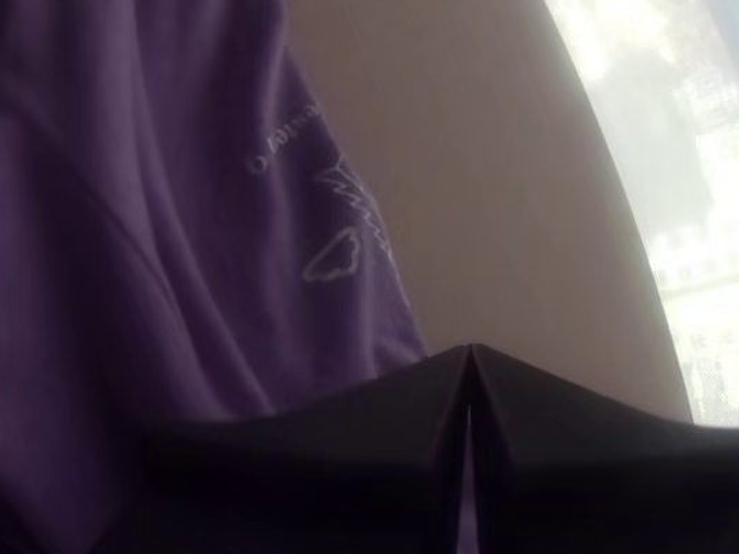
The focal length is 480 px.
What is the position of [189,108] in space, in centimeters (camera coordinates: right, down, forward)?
(-5.8, -4.9, 13.4)

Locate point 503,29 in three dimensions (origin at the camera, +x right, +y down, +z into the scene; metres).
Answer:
(0.084, -0.166, 0.280)

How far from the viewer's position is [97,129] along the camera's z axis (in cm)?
8.9

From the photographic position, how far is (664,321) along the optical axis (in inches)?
13.47

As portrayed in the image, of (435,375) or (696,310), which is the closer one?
(435,375)

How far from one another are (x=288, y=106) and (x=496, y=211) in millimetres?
121

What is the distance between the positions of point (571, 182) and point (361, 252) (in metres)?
0.192

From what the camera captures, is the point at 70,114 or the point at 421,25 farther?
the point at 421,25

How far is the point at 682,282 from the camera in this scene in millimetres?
447

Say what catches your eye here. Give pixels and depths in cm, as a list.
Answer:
- shirt (84, 233): 8.5 cm

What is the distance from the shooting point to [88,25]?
0.295 feet

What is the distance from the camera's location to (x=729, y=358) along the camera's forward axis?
1.398 ft

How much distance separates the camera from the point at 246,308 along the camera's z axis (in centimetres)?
13.3

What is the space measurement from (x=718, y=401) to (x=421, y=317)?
48.3cm

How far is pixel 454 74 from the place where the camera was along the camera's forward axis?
23.4 centimetres

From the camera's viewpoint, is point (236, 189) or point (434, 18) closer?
point (236, 189)

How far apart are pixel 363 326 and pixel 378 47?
13.0cm

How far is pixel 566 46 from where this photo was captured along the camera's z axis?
341 mm
